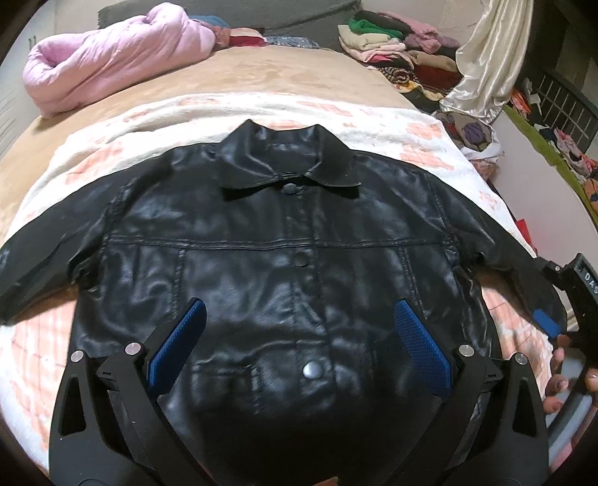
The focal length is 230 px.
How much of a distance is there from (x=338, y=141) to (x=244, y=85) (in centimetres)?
40.0

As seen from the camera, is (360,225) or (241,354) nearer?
(241,354)

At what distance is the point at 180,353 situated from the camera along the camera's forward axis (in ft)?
0.252

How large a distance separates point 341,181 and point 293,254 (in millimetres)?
122

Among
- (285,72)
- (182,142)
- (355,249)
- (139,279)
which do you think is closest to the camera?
(139,279)

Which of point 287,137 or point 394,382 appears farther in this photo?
point 287,137

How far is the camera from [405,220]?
279 millimetres

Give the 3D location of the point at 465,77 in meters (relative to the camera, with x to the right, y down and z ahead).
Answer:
(1.209, -1.180, 1.028)

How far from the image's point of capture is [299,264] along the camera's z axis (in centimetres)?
22.3

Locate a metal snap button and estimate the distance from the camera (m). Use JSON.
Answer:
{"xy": [313, 370], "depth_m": 0.162}

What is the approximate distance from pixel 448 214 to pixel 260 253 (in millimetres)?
257

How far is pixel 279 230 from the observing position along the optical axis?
0.803 feet

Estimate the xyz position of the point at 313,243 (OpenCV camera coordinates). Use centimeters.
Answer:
(1.4, 0.5, 24.1)

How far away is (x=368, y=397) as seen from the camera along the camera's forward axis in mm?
151

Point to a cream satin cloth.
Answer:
(490, 56)

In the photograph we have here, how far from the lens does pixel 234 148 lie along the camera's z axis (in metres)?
0.285

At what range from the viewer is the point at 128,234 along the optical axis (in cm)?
19.6

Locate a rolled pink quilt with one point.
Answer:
[112,56]

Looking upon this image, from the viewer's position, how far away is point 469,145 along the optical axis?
1.052m

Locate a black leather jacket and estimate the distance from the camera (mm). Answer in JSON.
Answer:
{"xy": [284, 232], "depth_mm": 244}

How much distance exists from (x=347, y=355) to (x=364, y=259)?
105 mm
